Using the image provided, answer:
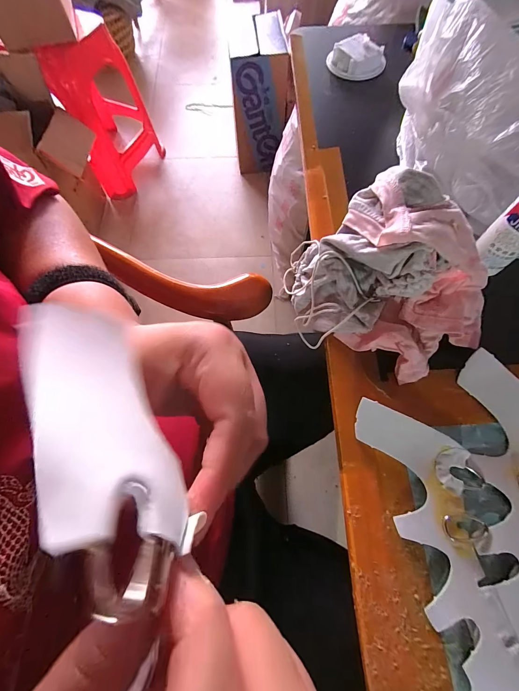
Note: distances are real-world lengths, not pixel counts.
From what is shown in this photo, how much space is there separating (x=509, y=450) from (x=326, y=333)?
17.6 centimetres

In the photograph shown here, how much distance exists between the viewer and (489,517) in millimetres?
228

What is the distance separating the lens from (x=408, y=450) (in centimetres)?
24.3

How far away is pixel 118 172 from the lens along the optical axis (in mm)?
1197

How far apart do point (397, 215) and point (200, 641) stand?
27.6 cm

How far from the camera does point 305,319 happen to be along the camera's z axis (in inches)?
12.19

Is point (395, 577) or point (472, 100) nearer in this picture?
point (395, 577)

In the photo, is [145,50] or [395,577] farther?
[145,50]

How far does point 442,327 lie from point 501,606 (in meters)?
0.20

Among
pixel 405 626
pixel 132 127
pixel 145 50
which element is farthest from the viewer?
pixel 145 50

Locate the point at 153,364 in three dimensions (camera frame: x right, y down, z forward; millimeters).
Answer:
(-46, 8, 130)

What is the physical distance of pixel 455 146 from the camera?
1.043 feet

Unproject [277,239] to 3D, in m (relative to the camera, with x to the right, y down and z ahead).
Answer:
(0.061, -0.372, 1.042)

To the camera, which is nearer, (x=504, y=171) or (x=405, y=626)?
(x=405, y=626)

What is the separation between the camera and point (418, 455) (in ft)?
0.79

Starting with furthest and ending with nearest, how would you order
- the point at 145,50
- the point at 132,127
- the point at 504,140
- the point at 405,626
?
the point at 145,50 → the point at 132,127 → the point at 504,140 → the point at 405,626

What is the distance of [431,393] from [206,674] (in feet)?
0.84

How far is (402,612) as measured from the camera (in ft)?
0.68

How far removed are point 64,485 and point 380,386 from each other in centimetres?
25.0

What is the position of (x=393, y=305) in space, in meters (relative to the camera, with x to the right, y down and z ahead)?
(0.130, -0.039, 0.290)

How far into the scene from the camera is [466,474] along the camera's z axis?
0.24m

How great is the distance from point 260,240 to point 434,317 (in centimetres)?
103.3

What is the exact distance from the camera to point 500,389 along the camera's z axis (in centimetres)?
25.8
